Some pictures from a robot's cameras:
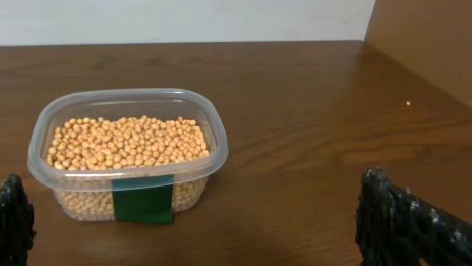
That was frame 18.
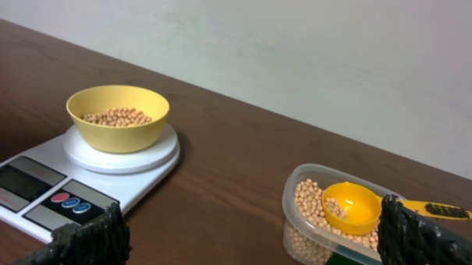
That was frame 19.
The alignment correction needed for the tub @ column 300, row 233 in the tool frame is 0.053 m right and 0.121 m down.
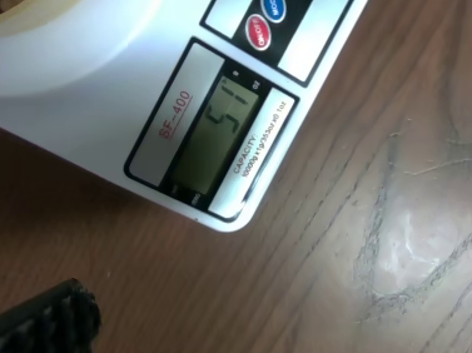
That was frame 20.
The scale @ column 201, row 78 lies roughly 0.119 m from the fingertips.
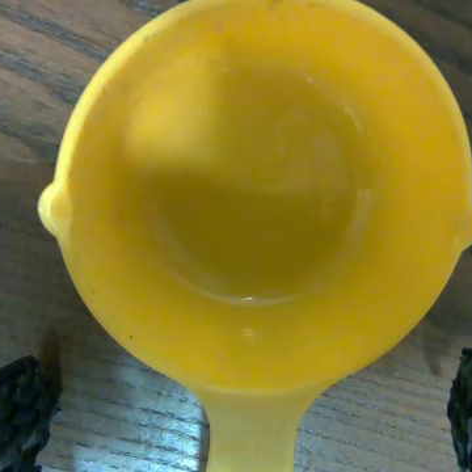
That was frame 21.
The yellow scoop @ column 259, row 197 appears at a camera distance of 0.094 m.
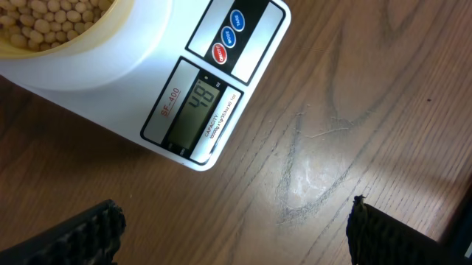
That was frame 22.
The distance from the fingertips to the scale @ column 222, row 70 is 0.123 m.
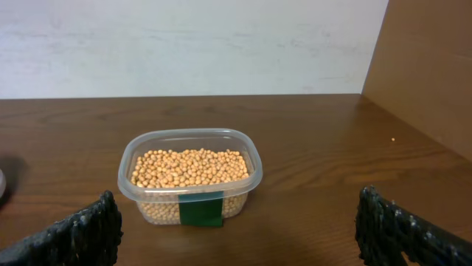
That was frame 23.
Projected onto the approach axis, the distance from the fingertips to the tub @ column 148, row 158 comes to 0.181 m.
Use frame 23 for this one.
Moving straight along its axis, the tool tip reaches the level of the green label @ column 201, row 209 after 0.127 m.
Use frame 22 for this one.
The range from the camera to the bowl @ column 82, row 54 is 0.128 m.
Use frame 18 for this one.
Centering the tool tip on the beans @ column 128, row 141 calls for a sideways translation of 0.052 m left.
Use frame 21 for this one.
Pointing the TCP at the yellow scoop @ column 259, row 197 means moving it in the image up.
